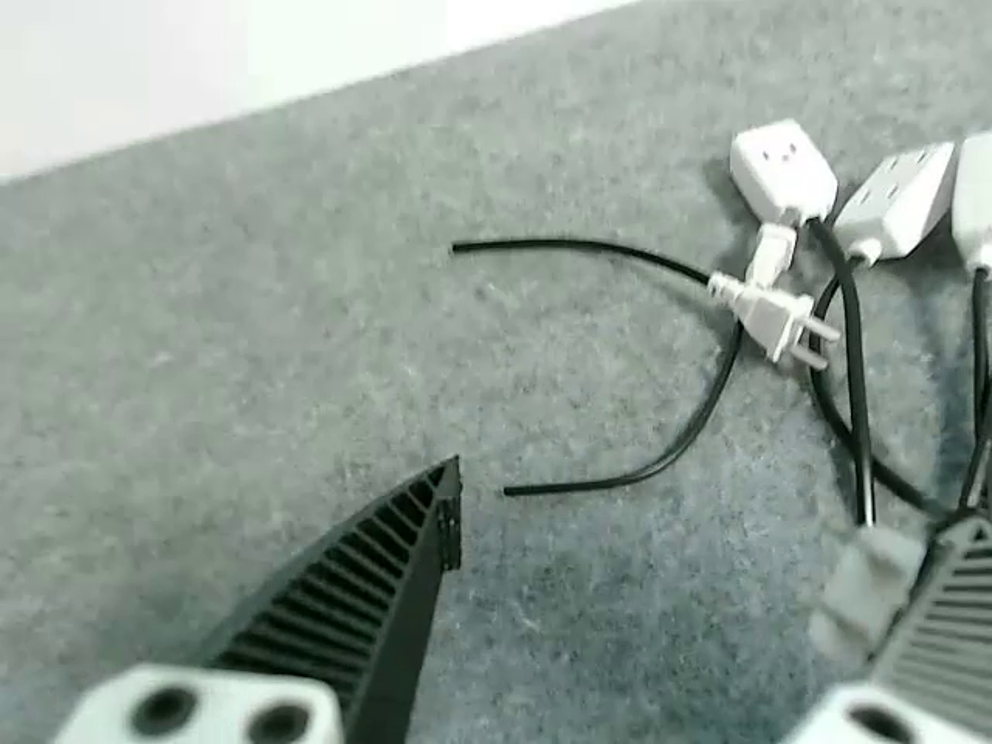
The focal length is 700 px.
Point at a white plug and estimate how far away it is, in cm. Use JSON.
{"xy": [772, 316], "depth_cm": 24.6}
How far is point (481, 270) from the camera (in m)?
0.31
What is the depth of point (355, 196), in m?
0.35
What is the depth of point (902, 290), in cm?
25.9
